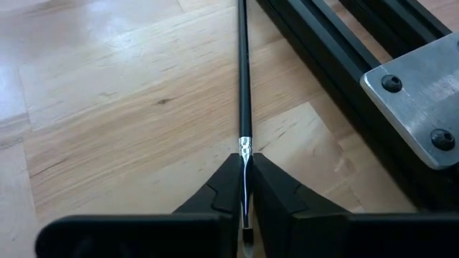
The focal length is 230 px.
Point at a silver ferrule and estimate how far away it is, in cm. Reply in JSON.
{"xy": [244, 140], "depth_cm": 11.4}
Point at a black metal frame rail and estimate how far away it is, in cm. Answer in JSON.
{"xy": [333, 53], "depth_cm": 11.8}
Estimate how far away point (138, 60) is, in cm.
14.0
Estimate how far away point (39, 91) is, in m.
0.129
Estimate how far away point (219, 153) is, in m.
0.120
